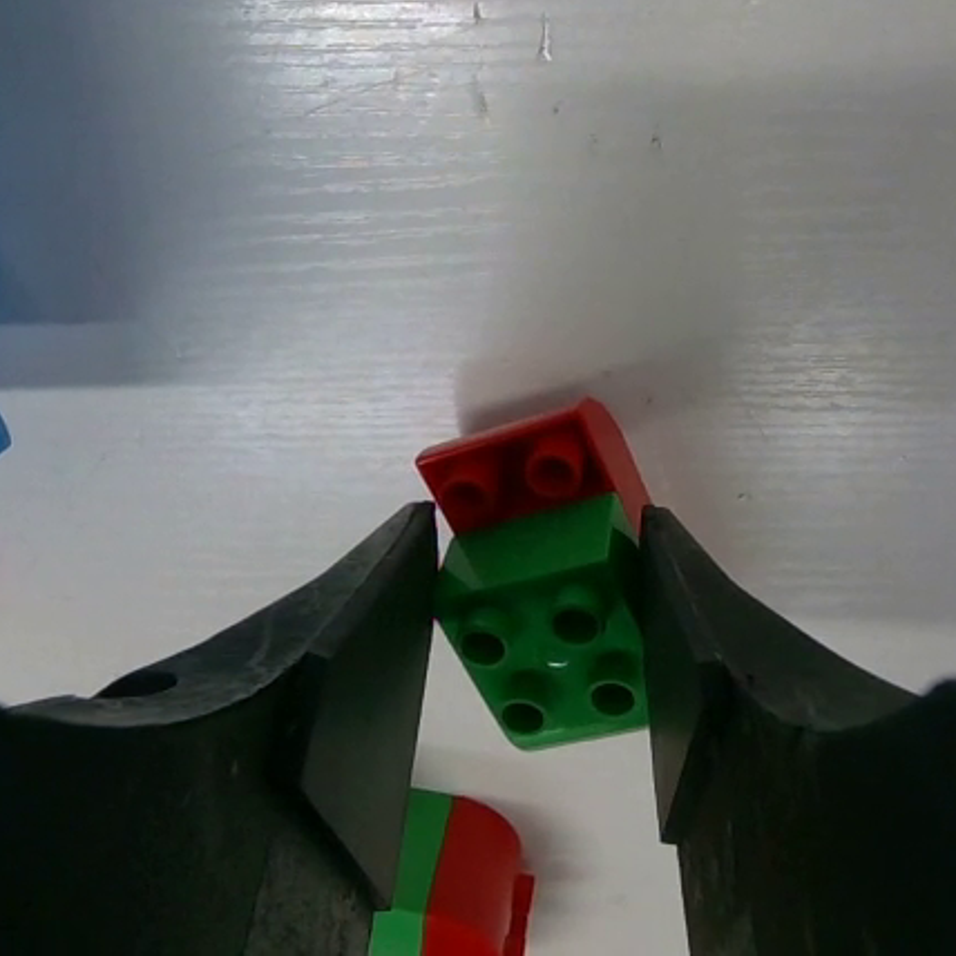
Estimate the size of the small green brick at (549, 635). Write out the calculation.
Actual size ~ 3.8 cm
Endpoints: (520, 518), (576, 740)
Apparent size = sqrt((576 - 520)**2 + (740 - 518)**2) = 229 px
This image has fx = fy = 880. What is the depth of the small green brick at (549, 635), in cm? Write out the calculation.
Distance from the camera = focal length * actual size / apparent size = 880 * 3.8 / 229 = 14.6 cm
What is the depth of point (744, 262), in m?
0.148
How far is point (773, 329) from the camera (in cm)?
15.3
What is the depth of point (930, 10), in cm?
12.7
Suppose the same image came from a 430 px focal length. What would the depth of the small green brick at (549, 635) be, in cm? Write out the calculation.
Distance from the camera = focal length * actual size / apparent size = 430 * 3.8 / 229 = 7.1 cm
